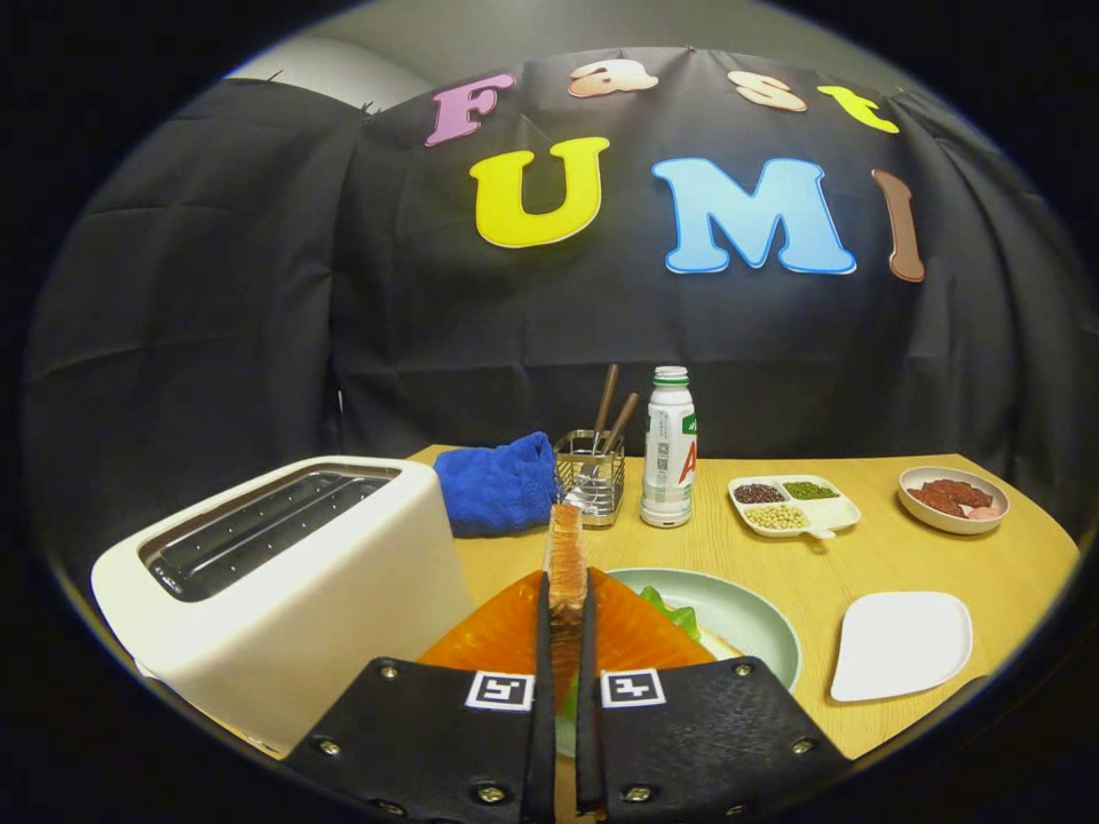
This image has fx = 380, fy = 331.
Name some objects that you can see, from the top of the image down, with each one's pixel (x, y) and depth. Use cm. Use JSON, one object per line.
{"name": "blue letter", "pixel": [788, 192], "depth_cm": 48.9}
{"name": "yellow letter", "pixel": [501, 220], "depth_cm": 67.5}
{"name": "white bottle", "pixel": [671, 458], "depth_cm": 40.4}
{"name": "blue towel", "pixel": [512, 488], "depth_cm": 42.7}
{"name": "white divided dish", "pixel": [823, 517], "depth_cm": 36.9}
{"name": "light green plate", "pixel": [732, 611], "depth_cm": 23.9}

